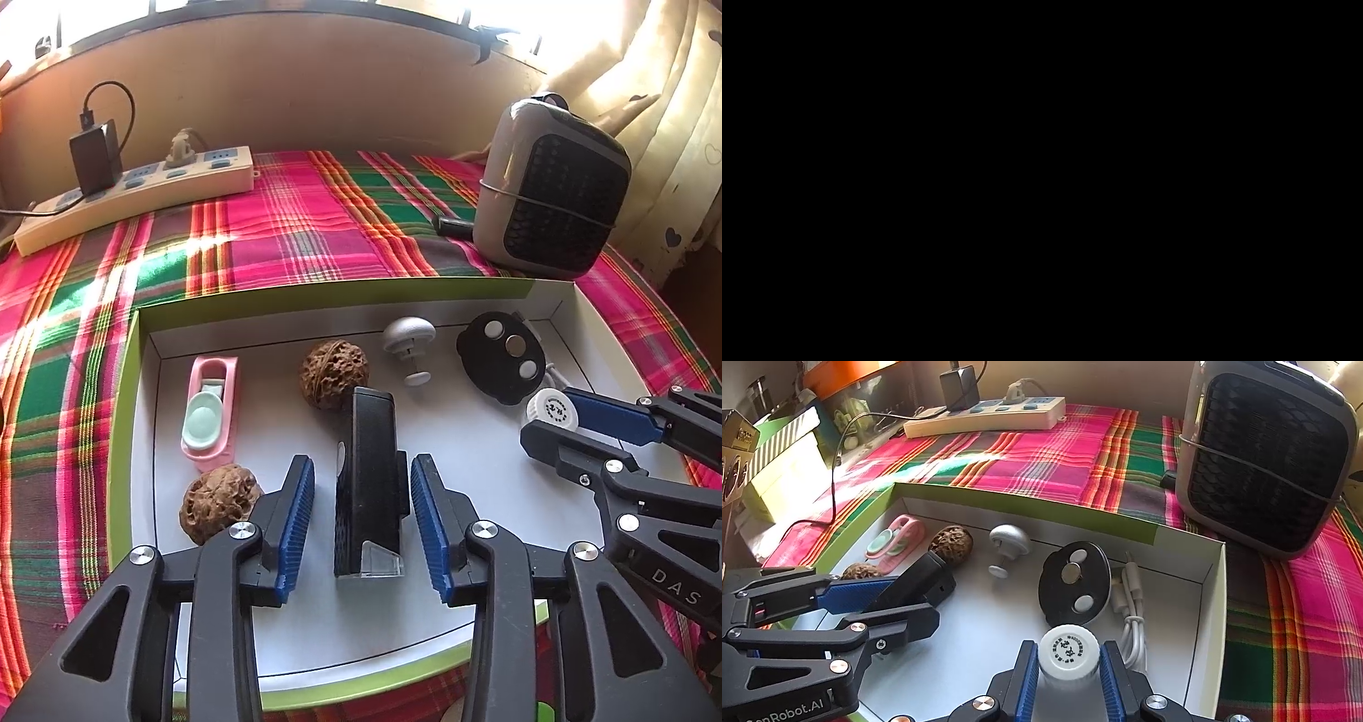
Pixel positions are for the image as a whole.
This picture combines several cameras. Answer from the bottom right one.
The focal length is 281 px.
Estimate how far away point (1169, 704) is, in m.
0.078
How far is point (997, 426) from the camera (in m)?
0.321
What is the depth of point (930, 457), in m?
0.295
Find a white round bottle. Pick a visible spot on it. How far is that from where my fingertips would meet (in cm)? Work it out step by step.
Where the fingertips would meet: pixel (1068, 656), depth ≈ 12.9 cm
White round bottle: pixel (1070, 654), depth ≈ 11.4 cm
Ahead = object depth - fingertip depth = 11.4 - 12.9 = -1.5 cm
Right of the fingertips ≈ 0.0 cm
Down from the fingertips ≈ -0.5 cm
Straight-line distance = sqrt(ahead^2 + right^2 + down^2) = sqrt((-1.5)^2 + 0.0^2 + (-0.5)^2) = 1.6 cm
